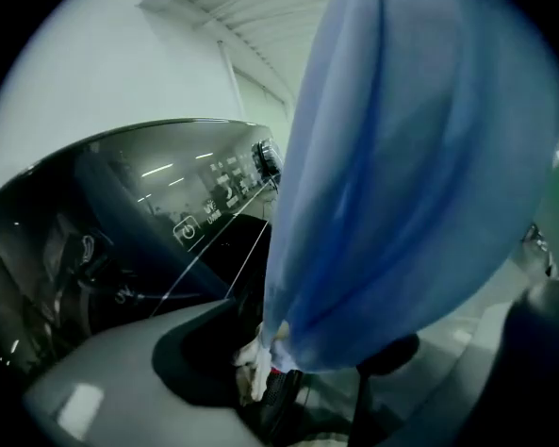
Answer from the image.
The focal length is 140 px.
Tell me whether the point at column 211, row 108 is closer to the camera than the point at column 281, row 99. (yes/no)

Yes

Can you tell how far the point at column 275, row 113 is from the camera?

3.12 metres

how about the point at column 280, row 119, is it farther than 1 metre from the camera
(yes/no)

Yes

